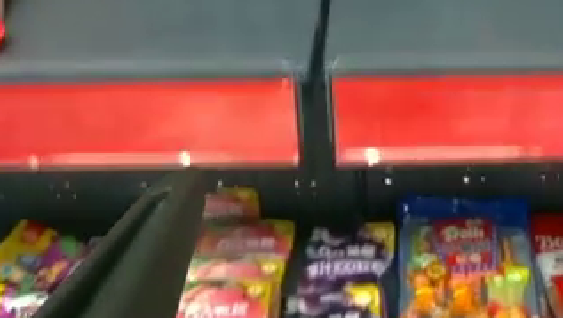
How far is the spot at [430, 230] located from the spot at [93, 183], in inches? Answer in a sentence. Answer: Measured point to point, the spot at [430, 230] and the spot at [93, 183] are 16.7 in apart.
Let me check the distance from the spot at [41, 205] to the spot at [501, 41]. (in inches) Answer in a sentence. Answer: The distance from the spot at [41, 205] to the spot at [501, 41] is 26.6 in.
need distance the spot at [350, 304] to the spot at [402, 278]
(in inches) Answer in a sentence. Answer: In the real scene, the spot at [350, 304] and the spot at [402, 278] are separated by 2.5 in, point to point.
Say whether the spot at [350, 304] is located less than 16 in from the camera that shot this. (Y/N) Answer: N
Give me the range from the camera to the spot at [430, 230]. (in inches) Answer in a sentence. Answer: Seen from the camera, the spot at [430, 230] lies at a depth of 26.2 in.
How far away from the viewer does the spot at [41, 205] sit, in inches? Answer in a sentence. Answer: The distance from the camera to the spot at [41, 205] is 31.7 in.
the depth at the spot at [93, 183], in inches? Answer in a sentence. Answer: From the lens, the spot at [93, 183] is about 30.7 in away.
